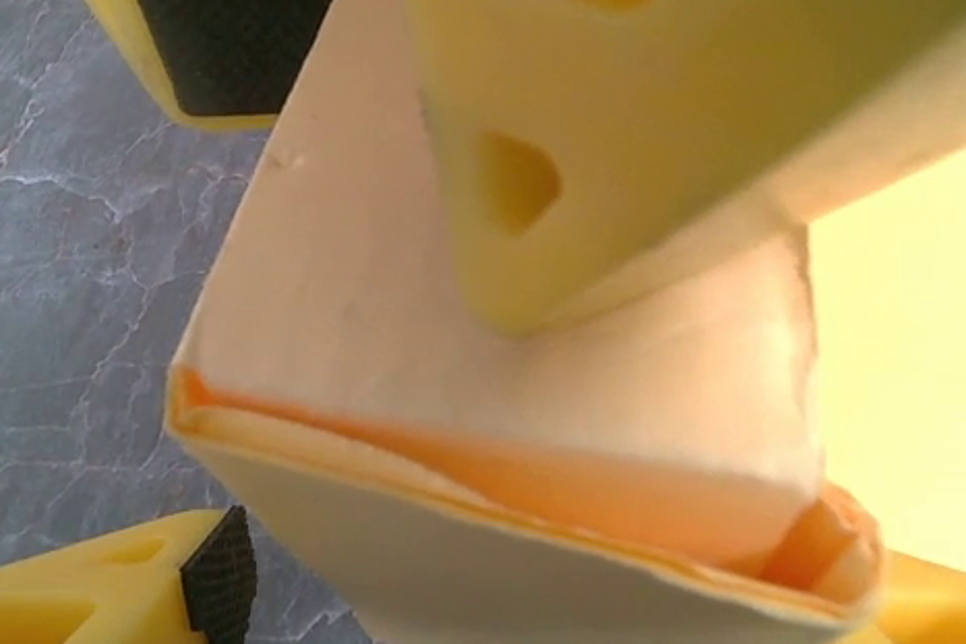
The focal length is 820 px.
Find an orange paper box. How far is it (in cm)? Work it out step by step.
Location: (514, 572)
Endpoints: (251, 186), (852, 629)
Span in pixels = √((852 - 251)² + (629 - 186)²) = 747 px
Actual span ≈ 4.5 cm
Distance from the camera = focal length · actual span / span in pixels = 820 · 4.5 / 747 = 4.9 cm
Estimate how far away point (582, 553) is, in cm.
4.7
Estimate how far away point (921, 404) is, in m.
0.142
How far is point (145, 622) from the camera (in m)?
0.066
